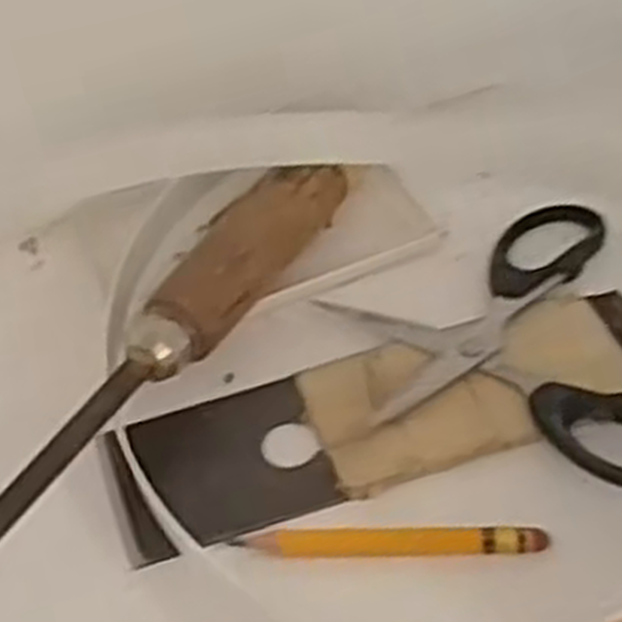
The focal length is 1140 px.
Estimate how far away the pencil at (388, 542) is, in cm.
32.6
